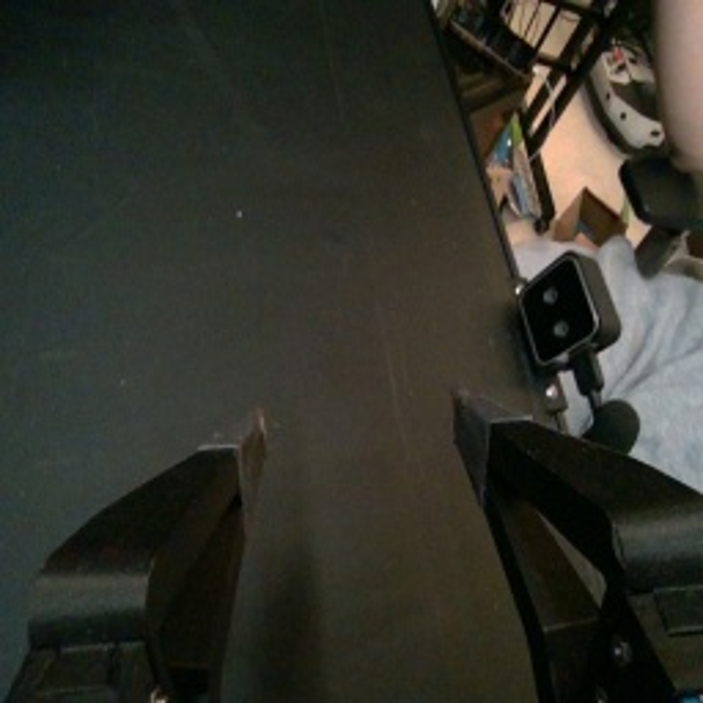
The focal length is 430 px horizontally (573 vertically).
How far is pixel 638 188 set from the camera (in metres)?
0.522

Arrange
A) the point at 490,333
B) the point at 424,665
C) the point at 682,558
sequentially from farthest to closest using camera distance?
the point at 490,333, the point at 424,665, the point at 682,558

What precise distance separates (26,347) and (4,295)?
0.081 feet

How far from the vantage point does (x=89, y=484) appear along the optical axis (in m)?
0.198

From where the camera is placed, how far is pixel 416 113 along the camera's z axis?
1.176 feet

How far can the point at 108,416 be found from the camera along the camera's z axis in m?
0.209

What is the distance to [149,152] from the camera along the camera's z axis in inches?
10.39

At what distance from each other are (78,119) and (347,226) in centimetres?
17.1

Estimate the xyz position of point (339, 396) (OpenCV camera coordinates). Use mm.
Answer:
(-8, 19, 253)

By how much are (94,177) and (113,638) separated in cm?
23.8

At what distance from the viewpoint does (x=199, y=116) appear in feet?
0.932

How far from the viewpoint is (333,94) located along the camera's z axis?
0.333 meters

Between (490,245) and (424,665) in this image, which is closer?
(424,665)

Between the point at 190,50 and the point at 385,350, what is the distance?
21.0 centimetres

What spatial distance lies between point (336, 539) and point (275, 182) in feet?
0.576

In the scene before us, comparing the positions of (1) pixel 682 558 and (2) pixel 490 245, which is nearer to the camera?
(1) pixel 682 558

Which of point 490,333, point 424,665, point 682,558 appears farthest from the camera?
point 490,333

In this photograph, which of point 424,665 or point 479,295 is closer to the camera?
point 424,665

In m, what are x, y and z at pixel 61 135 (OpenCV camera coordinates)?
(-0.170, -0.096, 0.249)

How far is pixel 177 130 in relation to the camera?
0.904 ft

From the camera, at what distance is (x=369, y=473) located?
0.244 m

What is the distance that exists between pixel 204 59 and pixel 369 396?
0.215 metres

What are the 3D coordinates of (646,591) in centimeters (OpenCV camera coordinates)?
(4.9, 3.0, 7.2)
